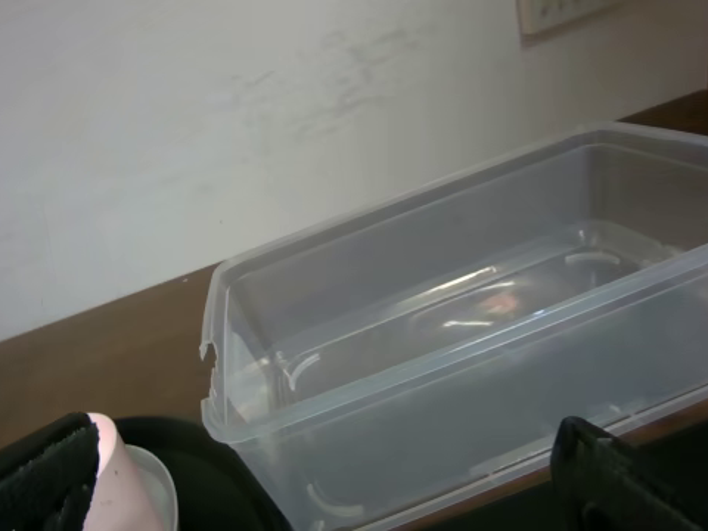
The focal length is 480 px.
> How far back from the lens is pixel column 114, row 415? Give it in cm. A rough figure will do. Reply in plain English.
The camera sees pixel column 114, row 415 at a depth of 41 centimetres.
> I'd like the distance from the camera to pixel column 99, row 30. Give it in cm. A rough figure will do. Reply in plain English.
Pixel column 99, row 30 has a depth from the camera of 49 centimetres.
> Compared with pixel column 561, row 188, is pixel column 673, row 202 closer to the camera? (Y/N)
Y.
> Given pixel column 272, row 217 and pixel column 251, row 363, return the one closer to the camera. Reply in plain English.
Out of pixel column 272, row 217 and pixel column 251, row 363, closest to the camera is pixel column 251, row 363.
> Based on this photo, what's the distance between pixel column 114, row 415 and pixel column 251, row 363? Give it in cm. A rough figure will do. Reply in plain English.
distance from pixel column 114, row 415 to pixel column 251, row 363 is roughly 18 centimetres
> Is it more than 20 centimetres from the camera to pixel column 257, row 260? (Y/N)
Y.
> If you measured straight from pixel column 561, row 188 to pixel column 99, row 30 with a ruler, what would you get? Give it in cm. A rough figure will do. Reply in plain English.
A string stretched from pixel column 561, row 188 to pixel column 99, row 30 would measure 49 centimetres.
